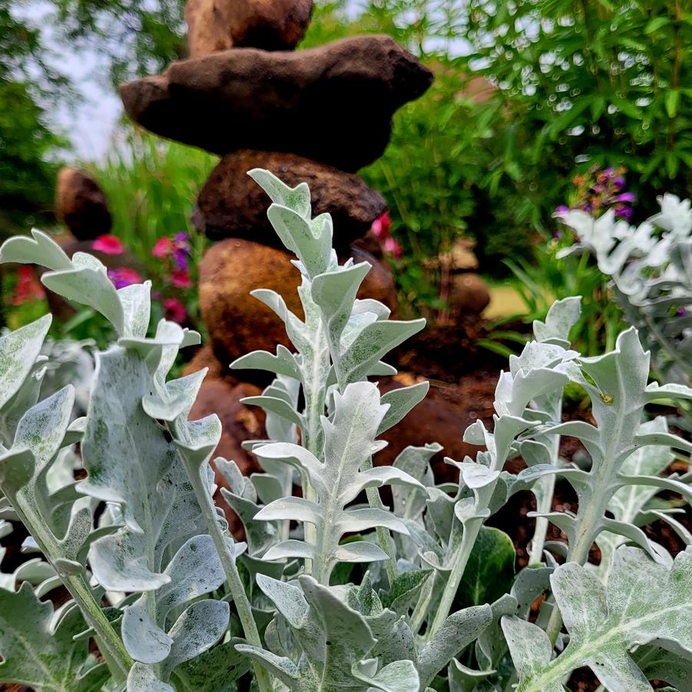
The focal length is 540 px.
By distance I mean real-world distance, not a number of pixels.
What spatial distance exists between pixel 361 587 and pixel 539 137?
6.34ft

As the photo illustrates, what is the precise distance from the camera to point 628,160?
1.92 m

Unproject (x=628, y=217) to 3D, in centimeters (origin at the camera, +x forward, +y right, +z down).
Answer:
(202, 106, -48)

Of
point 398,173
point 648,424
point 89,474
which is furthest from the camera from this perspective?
point 398,173

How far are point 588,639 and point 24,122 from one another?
5.35 meters

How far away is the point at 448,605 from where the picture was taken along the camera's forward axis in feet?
1.75

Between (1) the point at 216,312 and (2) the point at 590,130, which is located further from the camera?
(2) the point at 590,130

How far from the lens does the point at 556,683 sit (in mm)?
460

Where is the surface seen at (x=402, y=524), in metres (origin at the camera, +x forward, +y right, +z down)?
(0.44, 0.05, 0.15)

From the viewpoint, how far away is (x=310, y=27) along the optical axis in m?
3.15

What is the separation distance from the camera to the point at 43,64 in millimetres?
4750

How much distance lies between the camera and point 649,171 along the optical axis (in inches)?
71.5

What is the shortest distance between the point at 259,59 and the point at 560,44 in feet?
3.85

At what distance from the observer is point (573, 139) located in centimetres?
215

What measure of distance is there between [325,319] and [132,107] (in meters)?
1.13

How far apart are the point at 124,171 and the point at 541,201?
278 centimetres

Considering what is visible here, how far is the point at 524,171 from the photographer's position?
7.80ft

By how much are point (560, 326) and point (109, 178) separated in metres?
3.57

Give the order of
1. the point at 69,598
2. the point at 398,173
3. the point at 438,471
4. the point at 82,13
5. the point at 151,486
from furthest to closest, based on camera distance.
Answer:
the point at 82,13, the point at 398,173, the point at 438,471, the point at 69,598, the point at 151,486

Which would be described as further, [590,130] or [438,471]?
[590,130]

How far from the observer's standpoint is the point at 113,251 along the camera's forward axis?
259cm

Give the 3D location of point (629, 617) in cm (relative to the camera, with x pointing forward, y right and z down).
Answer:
(47, 25, 24)
